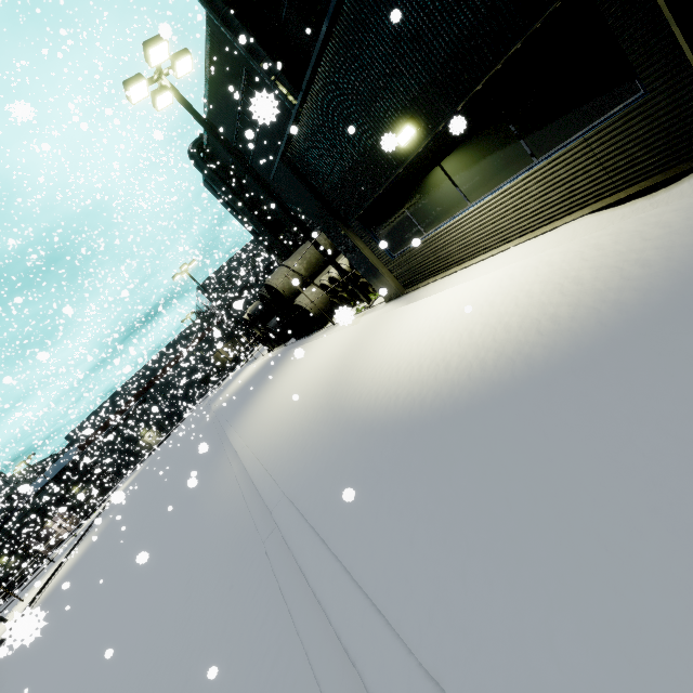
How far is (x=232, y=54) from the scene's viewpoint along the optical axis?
61.5 feet

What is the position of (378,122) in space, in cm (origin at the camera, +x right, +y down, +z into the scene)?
(63, -441, 683)

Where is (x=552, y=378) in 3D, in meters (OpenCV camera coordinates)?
(1.88, 0.29, 3.16)

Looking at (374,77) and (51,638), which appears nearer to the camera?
(374,77)

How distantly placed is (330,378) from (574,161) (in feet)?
20.8

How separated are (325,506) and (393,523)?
4.58 feet

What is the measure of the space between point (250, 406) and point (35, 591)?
24.4 metres

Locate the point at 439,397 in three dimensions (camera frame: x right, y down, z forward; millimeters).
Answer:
(1155, 642, 4324)

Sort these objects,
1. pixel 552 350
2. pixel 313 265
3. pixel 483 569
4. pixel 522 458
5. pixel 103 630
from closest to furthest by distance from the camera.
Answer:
pixel 483 569 < pixel 522 458 < pixel 552 350 < pixel 103 630 < pixel 313 265

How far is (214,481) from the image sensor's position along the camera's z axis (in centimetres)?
1087

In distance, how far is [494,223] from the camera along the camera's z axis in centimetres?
684

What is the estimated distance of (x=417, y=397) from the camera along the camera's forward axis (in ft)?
15.5

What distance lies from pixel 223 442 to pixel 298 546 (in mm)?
11448

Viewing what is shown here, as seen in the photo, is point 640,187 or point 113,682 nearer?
point 640,187

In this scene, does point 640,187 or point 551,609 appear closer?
point 551,609

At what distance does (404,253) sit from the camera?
9.23 meters

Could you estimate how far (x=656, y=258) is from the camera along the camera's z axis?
3.32m

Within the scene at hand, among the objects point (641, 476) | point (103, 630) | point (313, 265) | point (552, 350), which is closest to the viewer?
point (641, 476)

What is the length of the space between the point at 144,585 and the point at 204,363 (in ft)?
196

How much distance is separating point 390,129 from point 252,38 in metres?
12.5

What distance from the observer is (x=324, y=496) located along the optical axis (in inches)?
181

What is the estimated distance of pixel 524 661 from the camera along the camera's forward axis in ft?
5.99

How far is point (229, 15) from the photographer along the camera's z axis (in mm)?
15484
